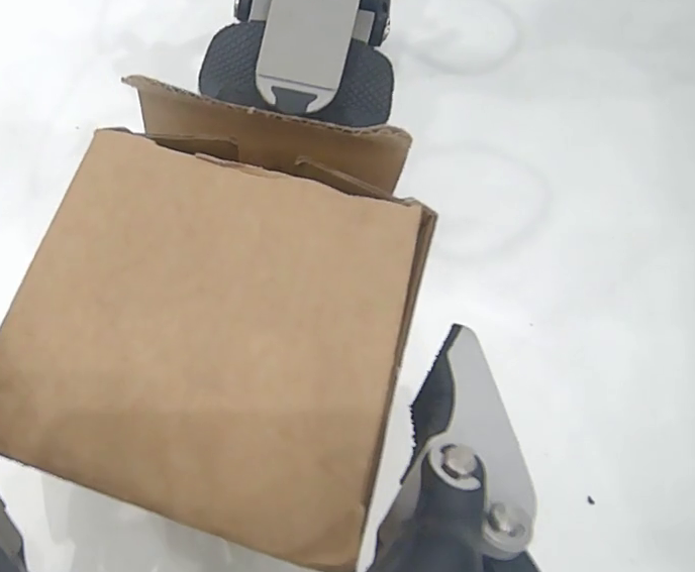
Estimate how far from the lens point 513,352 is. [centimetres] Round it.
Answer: 20 centimetres.
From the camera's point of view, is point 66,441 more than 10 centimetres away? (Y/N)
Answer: N.
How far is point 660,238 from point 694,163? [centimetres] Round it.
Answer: 5 centimetres.
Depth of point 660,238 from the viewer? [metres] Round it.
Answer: 0.24 metres.
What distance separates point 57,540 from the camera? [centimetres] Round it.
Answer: 14 centimetres.
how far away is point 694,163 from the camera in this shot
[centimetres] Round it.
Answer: 26 centimetres.
